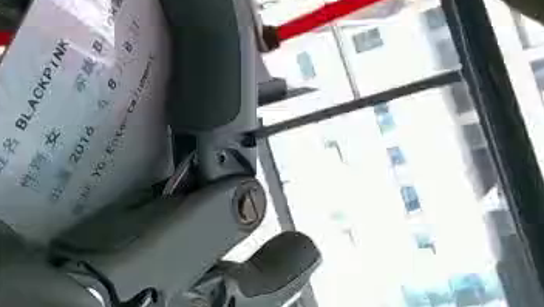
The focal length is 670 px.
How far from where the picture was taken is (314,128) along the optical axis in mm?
3923

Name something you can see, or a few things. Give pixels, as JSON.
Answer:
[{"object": "white printed card", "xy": [71, 76]}]

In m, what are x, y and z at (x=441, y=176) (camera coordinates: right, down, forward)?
(0.860, 0.109, 3.591)

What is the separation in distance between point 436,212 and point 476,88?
0.726 m

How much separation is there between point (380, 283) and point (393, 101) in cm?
105.0

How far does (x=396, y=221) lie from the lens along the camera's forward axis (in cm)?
378.5

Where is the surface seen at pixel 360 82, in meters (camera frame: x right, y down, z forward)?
(0.479, -0.399, 3.739)

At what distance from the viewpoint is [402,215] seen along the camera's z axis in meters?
3.763

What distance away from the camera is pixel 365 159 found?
3785mm

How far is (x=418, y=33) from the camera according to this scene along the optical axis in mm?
3532

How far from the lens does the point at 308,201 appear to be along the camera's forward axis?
4038mm

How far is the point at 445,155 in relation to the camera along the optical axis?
3552 millimetres

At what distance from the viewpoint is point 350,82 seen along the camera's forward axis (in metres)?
3.774
